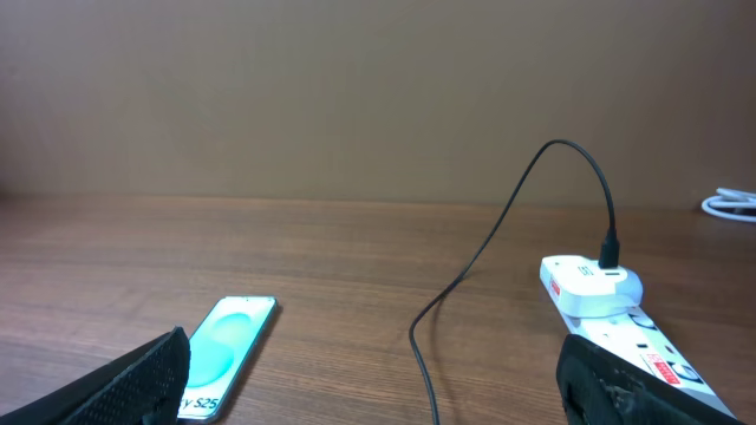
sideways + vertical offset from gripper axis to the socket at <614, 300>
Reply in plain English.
Aligning the claw with the socket at <614, 300> in the tool frame takes 21 cm to the right and 13 cm down.
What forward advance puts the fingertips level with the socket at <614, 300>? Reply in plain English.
The fingertips would come level with the socket at <614, 300> after a forward move of 19 cm.
